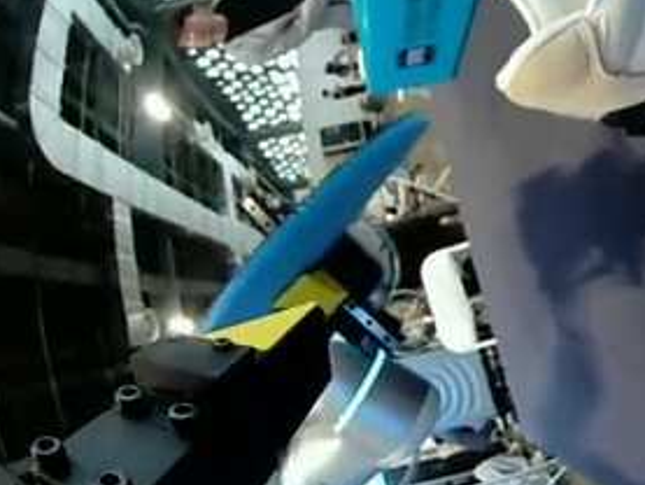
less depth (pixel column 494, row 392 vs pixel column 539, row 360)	Pixel column 539, row 360
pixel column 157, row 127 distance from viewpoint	25.1 feet
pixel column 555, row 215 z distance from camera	1.5 feet
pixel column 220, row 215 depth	27.4 feet
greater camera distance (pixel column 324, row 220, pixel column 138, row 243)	Pixel column 138, row 243
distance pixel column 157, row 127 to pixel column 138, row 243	6.2 feet
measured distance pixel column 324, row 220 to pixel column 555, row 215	1.1 feet
